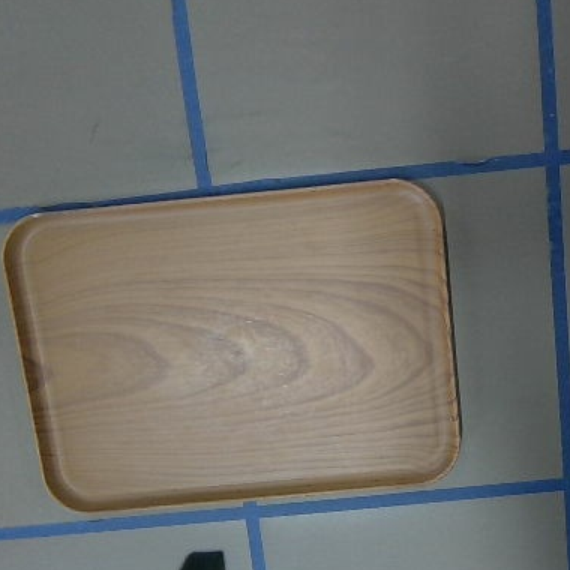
- Right or left: which way to slide the gripper toward the tray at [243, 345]?
= left
- Tell me how much farther the gripper must advance to line up with the tray. Answer in m. Just the number.
= 0.347
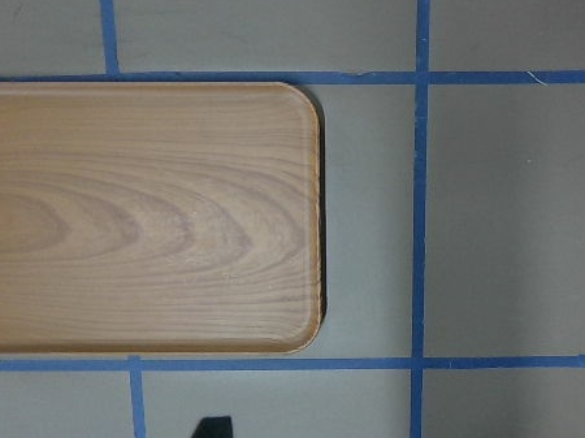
- Right or left: which way to slide the gripper toward the tray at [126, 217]?
= left
- Tell me how much farther the gripper must advance to line up with the tray. Answer in m. Just the number.
= 0.335
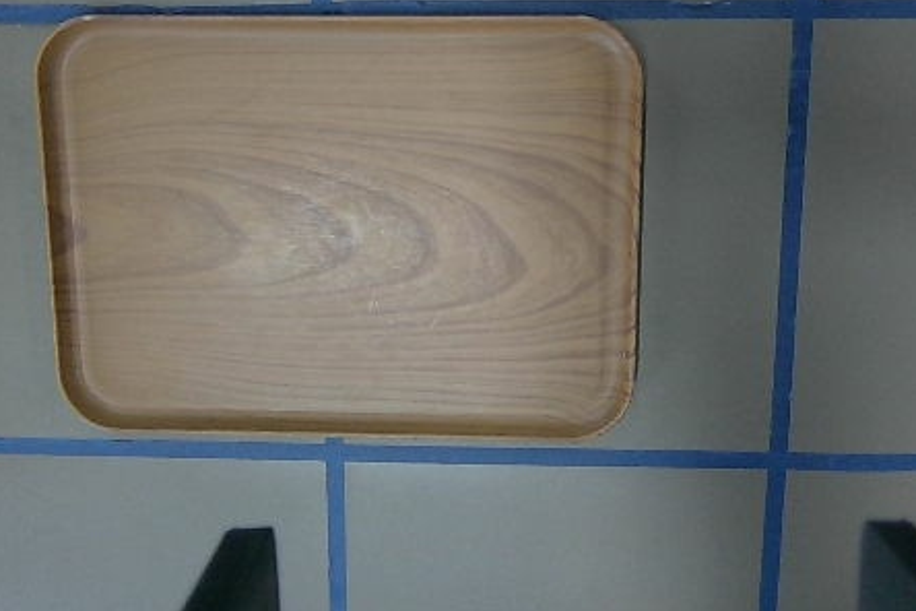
- Right or left: which way to slide the gripper toward the tray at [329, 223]?
= left
- Tell me how much farther the gripper must advance to line up with the tray. Answer in m. Just the number.
= 0.348
